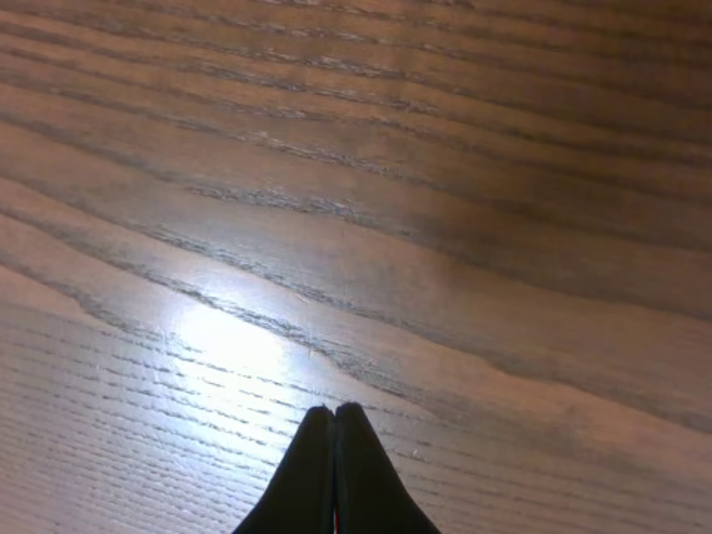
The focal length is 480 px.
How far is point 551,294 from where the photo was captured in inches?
5.10

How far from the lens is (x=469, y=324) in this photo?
5.31 inches

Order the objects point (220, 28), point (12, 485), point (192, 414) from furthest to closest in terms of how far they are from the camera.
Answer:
point (12, 485) → point (192, 414) → point (220, 28)

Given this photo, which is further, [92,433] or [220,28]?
[92,433]

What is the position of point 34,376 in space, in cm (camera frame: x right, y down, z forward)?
(-11.3, 3.8, 16.2)

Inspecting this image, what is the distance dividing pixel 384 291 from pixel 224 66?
75mm

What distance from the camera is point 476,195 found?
0.126 meters

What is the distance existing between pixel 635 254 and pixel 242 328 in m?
0.109

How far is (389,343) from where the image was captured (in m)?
0.140

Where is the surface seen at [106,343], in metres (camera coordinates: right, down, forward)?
(-0.083, 0.025, 0.154)

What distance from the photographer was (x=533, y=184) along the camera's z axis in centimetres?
12.3

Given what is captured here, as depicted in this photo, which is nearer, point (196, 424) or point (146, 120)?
point (146, 120)

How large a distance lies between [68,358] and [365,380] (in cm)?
10.1

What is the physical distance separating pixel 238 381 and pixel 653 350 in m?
0.118

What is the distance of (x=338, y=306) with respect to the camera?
0.456 feet

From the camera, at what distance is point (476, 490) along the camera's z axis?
0.485ft

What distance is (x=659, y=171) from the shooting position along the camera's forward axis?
11.9cm

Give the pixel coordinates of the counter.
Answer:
(453,177)
